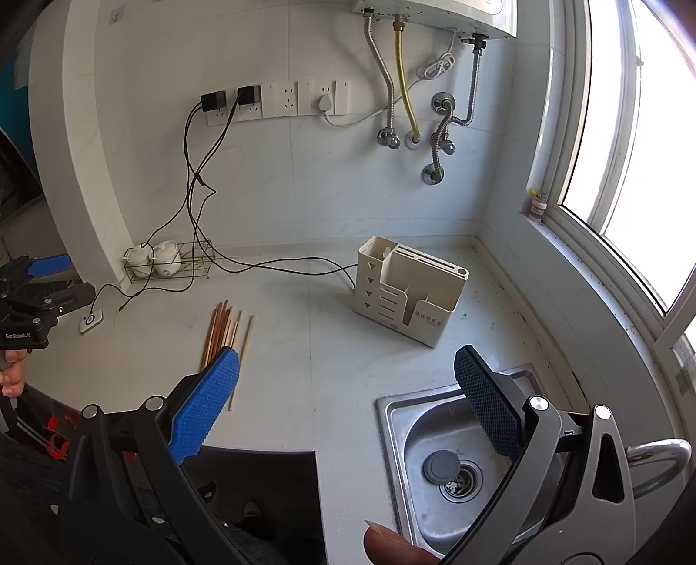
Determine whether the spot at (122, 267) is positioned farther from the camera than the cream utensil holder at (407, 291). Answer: yes
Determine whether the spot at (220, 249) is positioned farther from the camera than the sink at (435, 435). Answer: yes
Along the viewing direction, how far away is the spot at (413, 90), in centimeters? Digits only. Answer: 52.0
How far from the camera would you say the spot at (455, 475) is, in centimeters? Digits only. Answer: 42.7
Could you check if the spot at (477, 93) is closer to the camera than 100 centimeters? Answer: yes
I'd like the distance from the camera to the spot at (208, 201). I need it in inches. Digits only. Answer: 25.7
